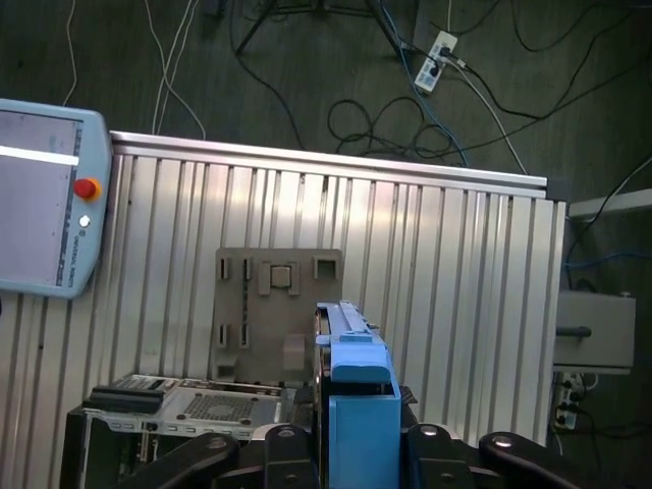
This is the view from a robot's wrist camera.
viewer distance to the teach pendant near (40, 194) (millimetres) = 626
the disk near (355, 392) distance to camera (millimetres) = 121
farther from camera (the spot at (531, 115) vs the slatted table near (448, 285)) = spot at (531, 115)
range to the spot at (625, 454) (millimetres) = 1544
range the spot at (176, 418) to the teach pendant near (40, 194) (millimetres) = 414
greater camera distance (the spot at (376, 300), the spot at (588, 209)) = spot at (588, 209)
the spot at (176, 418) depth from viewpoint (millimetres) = 503
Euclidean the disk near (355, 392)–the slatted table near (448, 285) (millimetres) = 599
